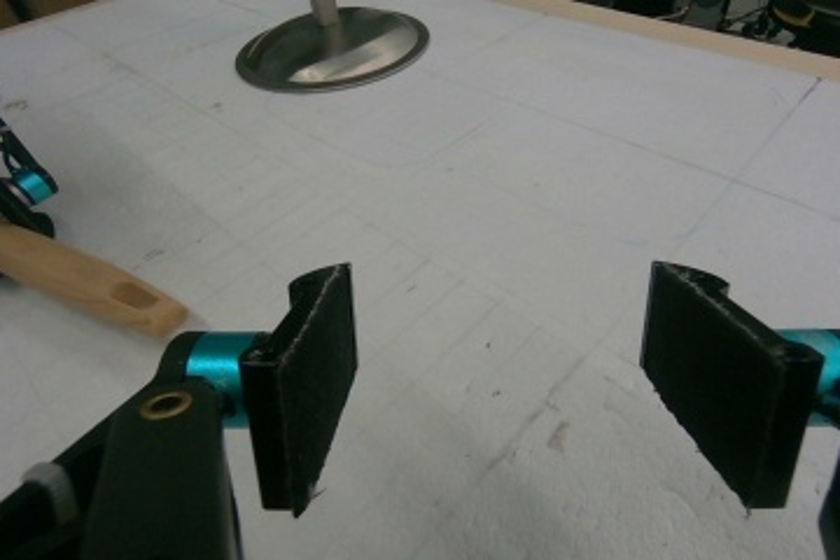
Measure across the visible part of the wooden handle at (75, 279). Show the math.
Real size ≈ 2.1 cm
Edges: (66, 302), (86, 255)
Size in the image = sqrt((86 - 66)^2 + (302 - 255)^2) = 51 px
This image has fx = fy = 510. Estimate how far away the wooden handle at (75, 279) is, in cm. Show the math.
Distance from the camera = focal length * real size / size in the image = 510 * 2.1 / 51 = 21.0 cm
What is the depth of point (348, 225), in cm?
24.2
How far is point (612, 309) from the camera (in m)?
0.19
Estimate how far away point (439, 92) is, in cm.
32.7
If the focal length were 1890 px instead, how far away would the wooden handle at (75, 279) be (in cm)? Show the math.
Distance from the camera = focal length * real size / size in the image = 1890 * 2.1 / 51 = 77.8 cm
